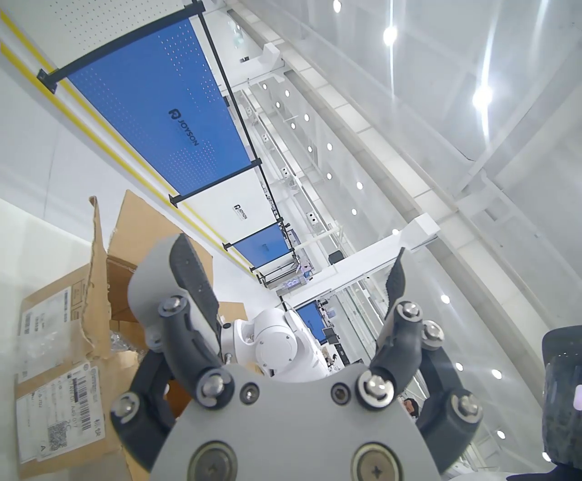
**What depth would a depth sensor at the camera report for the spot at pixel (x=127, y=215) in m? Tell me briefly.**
0.34 m or so.

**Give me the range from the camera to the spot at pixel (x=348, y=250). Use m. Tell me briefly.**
The spot at pixel (x=348, y=250) sits about 7.11 m away.

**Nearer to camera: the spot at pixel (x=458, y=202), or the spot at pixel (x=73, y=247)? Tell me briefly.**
The spot at pixel (x=73, y=247) is nearer the lens.

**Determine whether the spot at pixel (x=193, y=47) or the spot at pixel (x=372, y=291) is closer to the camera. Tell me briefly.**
I'd say the spot at pixel (x=193, y=47).

